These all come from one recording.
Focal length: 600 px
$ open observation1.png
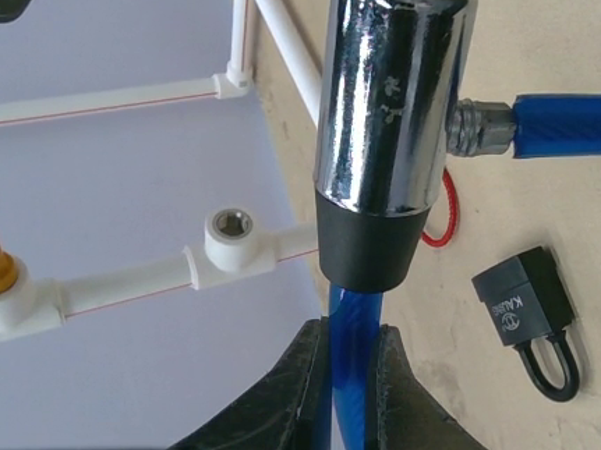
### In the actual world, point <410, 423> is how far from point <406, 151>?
Approx. 4.4 cm.

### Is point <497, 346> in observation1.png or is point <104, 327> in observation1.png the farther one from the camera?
Point <104, 327> in observation1.png.

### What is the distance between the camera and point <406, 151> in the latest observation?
Approx. 10.0 cm.

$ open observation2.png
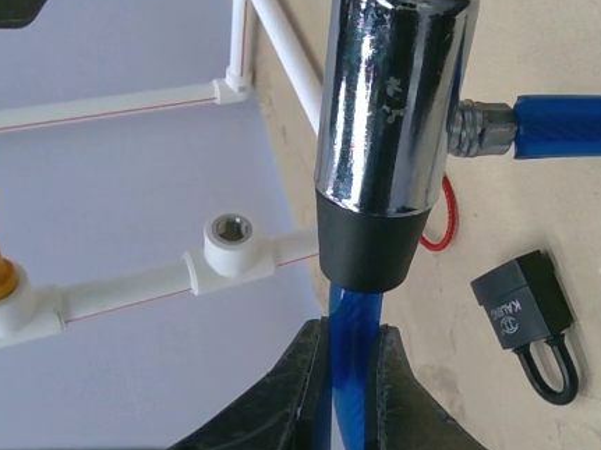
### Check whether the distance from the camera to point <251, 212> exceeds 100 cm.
No.

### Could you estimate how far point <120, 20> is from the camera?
Approx. 85.4 cm.

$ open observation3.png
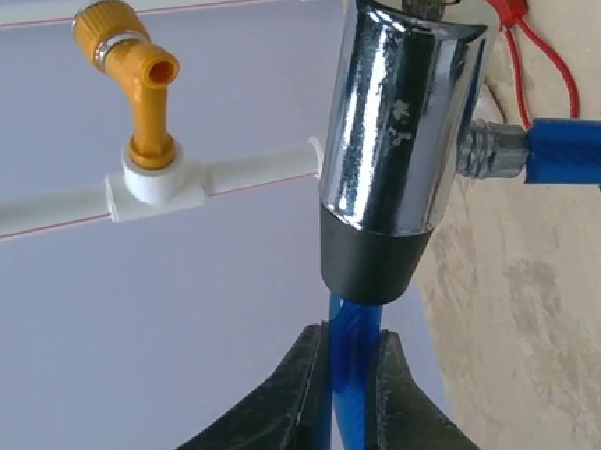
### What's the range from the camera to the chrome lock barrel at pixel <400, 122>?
Approx. 9.3 cm.

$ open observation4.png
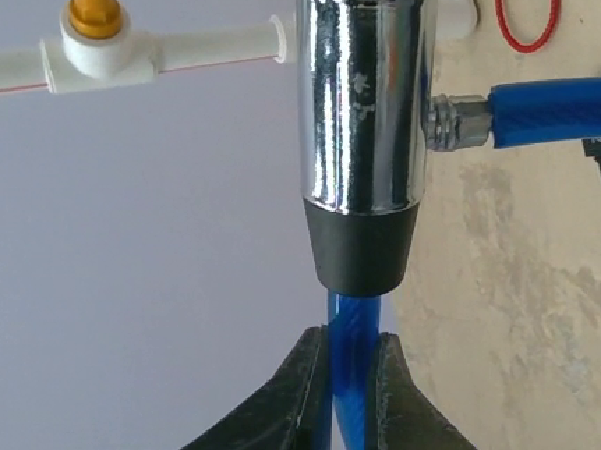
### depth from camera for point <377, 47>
Approx. 9.3 cm.

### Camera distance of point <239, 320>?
Approx. 77.6 cm.

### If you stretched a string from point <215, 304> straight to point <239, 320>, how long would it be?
Approx. 3.7 cm.

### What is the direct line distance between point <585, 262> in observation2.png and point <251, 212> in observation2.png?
Approx. 55.5 cm.

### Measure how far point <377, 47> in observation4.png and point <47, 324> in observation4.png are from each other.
Approx. 69.9 cm.

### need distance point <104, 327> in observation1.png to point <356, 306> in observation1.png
Approx. 65.7 cm.

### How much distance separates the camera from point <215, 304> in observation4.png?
Approx. 76.6 cm.

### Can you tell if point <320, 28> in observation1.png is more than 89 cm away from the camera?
No.

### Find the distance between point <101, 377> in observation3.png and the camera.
Approx. 71.9 cm.

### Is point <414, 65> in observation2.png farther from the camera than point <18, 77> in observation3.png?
No.

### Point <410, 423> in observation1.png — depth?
Approx. 8.3 cm.

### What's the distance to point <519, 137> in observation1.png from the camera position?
Approx. 10.4 cm.

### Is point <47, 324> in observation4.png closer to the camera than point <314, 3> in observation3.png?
Yes.

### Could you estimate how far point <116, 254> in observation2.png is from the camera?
Approx. 75.9 cm.

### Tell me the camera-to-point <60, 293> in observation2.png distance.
Approx. 41.9 cm.

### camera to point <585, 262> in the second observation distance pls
Approx. 30.5 cm.

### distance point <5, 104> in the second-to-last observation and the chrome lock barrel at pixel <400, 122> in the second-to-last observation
Approx. 74.3 cm.

